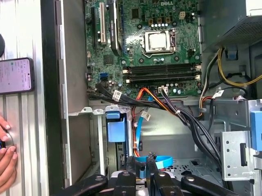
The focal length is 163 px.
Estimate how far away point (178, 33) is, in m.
0.344
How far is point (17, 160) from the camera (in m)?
0.385
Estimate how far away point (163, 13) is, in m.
0.346
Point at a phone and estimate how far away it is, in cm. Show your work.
Position in the image: (16, 75)
Edge pixels: (15, 59), (17, 92)
Size in the image = sqrt((17 - 15)^2 + (92 - 59)^2) = 33 px
True size ≈ 7.8 cm
Depth = focal length * true size / size in the image = 163 * 7.8 / 33 = 38.5 cm
